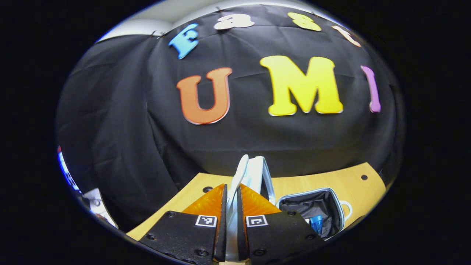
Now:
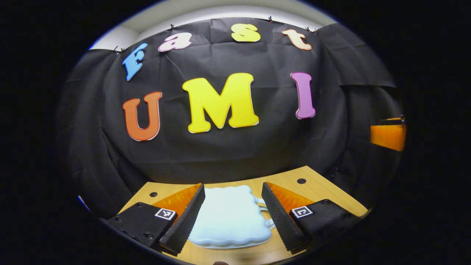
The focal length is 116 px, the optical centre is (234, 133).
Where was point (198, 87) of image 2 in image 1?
[281, 64]
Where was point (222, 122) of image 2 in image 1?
[309, 106]
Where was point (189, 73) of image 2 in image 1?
[265, 49]
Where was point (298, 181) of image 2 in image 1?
[361, 177]
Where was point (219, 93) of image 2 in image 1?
[304, 74]
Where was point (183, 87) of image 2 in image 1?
[261, 62]
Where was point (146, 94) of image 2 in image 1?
[209, 70]
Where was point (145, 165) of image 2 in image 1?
[202, 153]
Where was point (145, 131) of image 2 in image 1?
[208, 113]
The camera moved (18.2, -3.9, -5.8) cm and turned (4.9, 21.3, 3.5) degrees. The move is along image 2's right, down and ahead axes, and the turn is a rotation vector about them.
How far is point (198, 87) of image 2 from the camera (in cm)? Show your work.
In image 1: (281, 64)
Lens distortion: too large to triangulate
Depth by eye: about 48.6 cm
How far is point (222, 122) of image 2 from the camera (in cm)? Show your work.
In image 1: (309, 106)
Lens distortion: too large to triangulate
Depth by eye: about 52.5 cm
